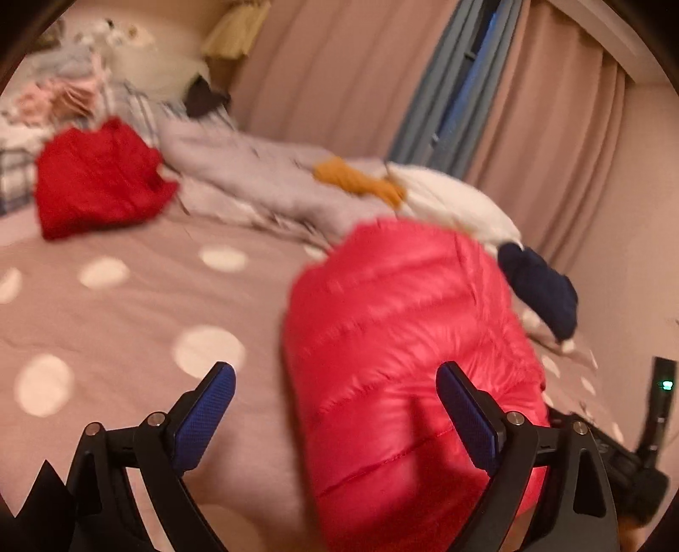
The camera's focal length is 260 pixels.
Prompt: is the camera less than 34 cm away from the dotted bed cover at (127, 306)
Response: yes

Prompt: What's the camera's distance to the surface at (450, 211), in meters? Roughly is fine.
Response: 0.64 m

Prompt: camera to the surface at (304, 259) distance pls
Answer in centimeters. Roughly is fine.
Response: 46 cm

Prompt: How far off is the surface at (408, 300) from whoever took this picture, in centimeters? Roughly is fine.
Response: 17 cm

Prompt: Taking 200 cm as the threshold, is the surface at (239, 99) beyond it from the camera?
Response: no

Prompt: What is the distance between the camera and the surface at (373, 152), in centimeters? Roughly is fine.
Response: 116 cm

